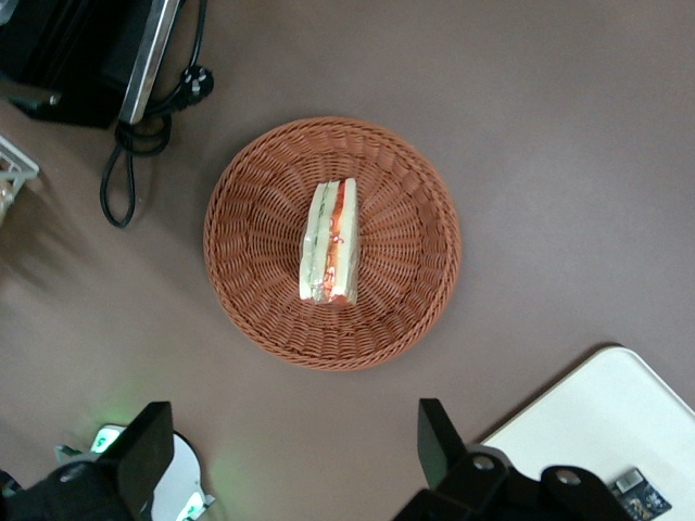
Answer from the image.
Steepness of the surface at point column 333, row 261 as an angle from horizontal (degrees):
44
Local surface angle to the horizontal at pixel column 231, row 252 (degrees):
58
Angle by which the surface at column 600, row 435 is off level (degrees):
0
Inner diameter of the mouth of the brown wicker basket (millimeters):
272
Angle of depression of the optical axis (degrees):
76
